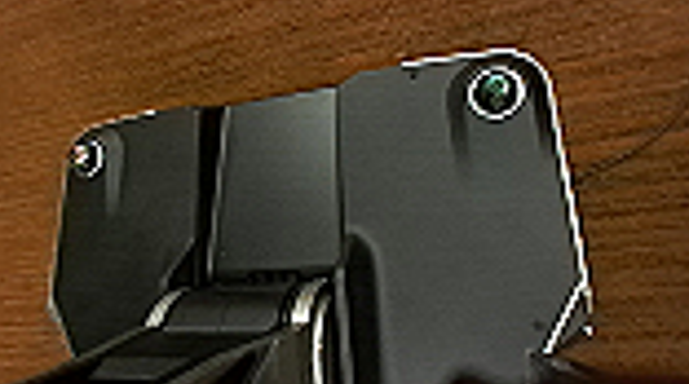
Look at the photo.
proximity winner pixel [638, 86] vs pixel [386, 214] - pixel [386, 214]
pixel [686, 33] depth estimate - 23.0 inches
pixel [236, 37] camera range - 31.3 inches
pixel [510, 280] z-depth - 15.2 inches
